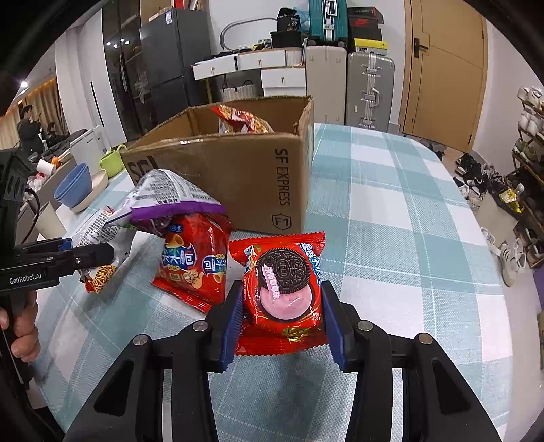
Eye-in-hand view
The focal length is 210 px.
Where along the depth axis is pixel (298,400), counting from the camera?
4 inches

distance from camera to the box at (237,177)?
6 inches

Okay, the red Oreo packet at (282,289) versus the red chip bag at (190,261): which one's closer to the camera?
the red Oreo packet

